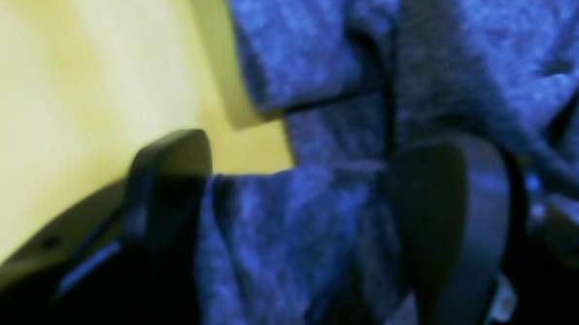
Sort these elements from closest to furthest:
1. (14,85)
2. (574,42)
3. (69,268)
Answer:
(69,268)
(14,85)
(574,42)

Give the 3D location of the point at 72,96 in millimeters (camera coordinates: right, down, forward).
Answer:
(-46, -14, 117)

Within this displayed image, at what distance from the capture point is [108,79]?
12.0cm

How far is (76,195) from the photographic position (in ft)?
0.38

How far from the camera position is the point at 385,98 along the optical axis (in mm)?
141

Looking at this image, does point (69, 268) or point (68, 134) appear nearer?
point (69, 268)

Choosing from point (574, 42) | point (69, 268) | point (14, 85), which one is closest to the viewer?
point (69, 268)

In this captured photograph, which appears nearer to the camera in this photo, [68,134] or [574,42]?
[68,134]

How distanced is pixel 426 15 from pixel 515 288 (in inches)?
2.76

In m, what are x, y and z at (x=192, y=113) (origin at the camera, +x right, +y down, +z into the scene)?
(-0.022, -0.011, 0.126)

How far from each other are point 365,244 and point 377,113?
0.04 m

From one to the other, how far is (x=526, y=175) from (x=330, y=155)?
0.06 metres

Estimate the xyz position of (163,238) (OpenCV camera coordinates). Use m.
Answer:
(-0.021, 0.013, 0.090)

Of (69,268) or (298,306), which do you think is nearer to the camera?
(69,268)

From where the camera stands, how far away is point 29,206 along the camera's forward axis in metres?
0.11

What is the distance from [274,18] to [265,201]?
41mm

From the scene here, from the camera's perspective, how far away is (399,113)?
0.434 feet

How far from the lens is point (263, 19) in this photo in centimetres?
12.0

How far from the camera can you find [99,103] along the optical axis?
0.12 meters

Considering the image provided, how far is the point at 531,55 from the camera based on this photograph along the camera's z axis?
155 millimetres

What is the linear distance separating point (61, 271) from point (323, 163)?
0.08 meters

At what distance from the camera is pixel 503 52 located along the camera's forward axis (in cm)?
15.1

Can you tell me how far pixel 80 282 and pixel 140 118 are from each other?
0.05 m
